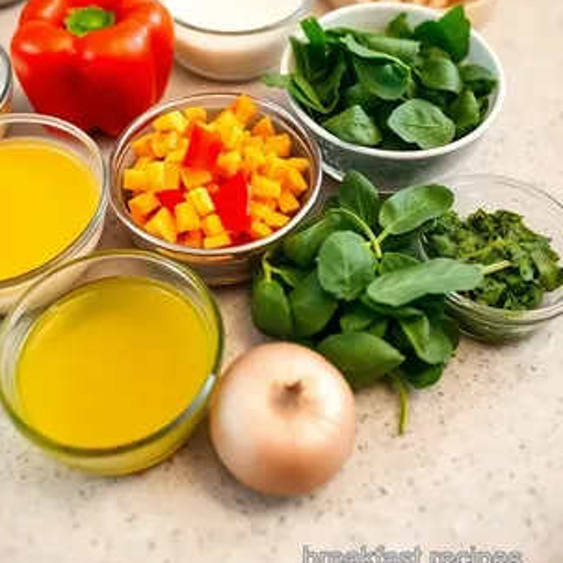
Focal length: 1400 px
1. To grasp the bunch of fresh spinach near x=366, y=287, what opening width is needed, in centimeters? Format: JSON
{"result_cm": 11.0}
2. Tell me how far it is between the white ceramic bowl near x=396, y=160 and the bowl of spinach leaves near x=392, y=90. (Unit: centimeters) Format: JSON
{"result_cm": 4.2}
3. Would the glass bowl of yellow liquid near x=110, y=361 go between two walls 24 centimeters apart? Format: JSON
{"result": true}
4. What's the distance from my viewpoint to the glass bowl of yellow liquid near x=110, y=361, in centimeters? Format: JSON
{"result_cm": 76.2}
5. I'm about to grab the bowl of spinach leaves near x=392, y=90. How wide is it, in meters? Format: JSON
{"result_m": 0.144}
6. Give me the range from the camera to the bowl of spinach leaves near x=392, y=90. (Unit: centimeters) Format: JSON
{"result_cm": 81.9}
